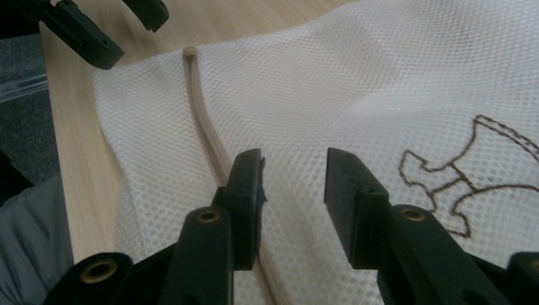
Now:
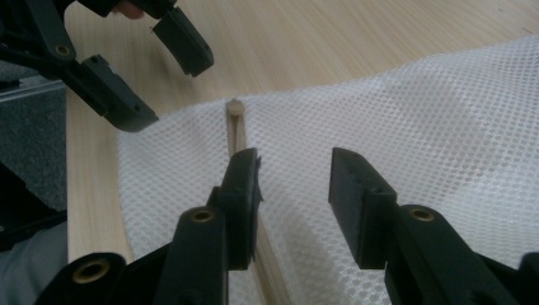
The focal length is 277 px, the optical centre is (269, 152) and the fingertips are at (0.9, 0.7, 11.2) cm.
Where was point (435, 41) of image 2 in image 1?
out of view
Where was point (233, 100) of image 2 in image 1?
[188, 47]
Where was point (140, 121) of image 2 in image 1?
[109, 55]
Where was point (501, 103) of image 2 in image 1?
[409, 42]
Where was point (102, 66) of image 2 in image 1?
[73, 8]
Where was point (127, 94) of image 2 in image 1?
[96, 31]
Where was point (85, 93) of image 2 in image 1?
[61, 29]
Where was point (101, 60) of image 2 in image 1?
[71, 3]
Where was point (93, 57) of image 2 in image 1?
[65, 0]
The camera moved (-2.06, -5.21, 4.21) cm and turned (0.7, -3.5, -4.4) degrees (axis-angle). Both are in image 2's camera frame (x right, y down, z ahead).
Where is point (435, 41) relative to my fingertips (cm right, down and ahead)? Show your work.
In image 1: out of view, so can't triangulate
Depth by eye ~ 23.5 cm
Right of the camera ~ 14.3 cm
Down from the camera ~ -9.5 cm
From the fingertips = (right, down, depth) - fingertips = (14.3, -9.5, 23.5) - (0.9, 0.7, 11.2) = (13.4, -10.2, 12.3) cm
Would the fingertips close on that exact spot? no
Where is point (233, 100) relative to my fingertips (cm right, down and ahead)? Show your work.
In image 1: (188, 47)
Lens distortion: small
Corrected for the turn = (188, 47) rotated by (-0.7, 3.5, 4.4) degrees = (214, 47)
Shift in y = 47 - 100 = -53 px
Pixels from centre = 47 - 152 = -105 px
Depth = (focal length * move down - pixels from centre * move ahead) / shift = (277 * (-5.21) - (-105) * 4.21) / (-53) = (-1443.17 - (-442.05)) / (-53) = -1001.12 / (-53) = 18.9 cm
Right of the camera = (x - centre x) * depth / focal length = (233 - 269) * 18.9 / 277 = -2.5 cm
Down from the camera = (y - centre y) * depth / focal length = (100 - 152) * 18.9 / 277 = -3.5 cm
From the fingertips = (right, down, depth) - fingertips = (-2.5, -3.5, 18.9) - (0.9, 0.7, 11.2) = (-3.4, -4.2, 7.7) cm
Would the fingertips close on that exact spot? no
